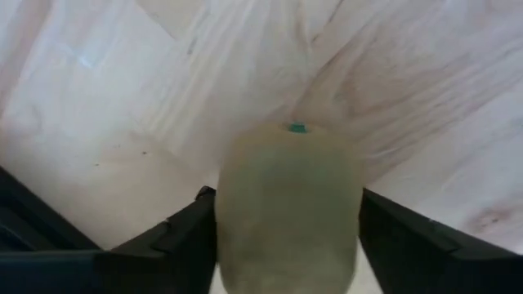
How far off is the pale green-tan oval fruit @ (285,203) from the hand's fingertips? Measure in millimeters. Answer in JSON. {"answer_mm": 33}
Up or down, and how much, to bring the fingers in line with the small teal nub @ (297,127) in the wrist camera picture? Measure in millimeters. Answer in JSON. Positive means down. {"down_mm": -33}
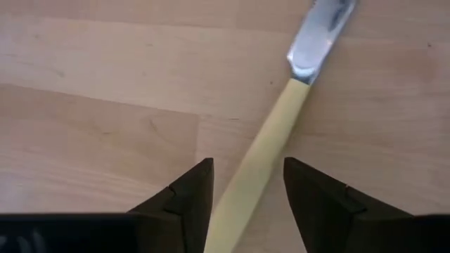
How far off is the yellow-handled knife @ (261,150) from the hand's fingertips? Measure in millimeters. Answer in JSON. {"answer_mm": 11}
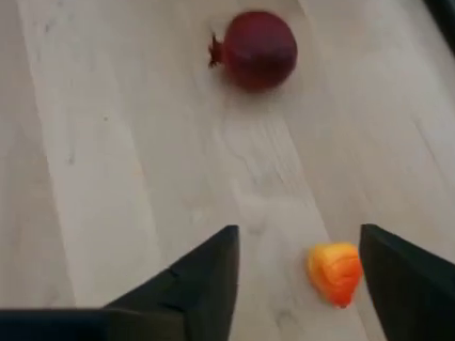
How far off is the dark red ball @ (255,49) from the hand's fingertips? Measure in millimeters. Answer in JSON. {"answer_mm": 129}
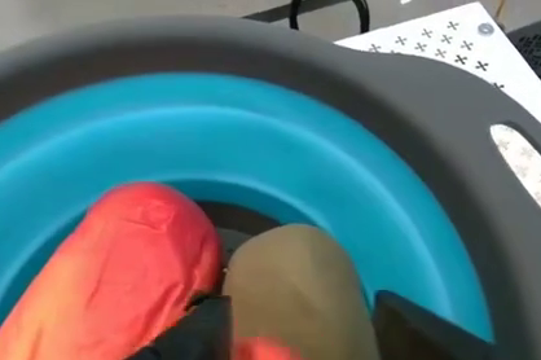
How far off is the bowl @ (518,317) from the hand's fingertips? Measure in millimeters. Answer in JSON. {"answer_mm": 52}
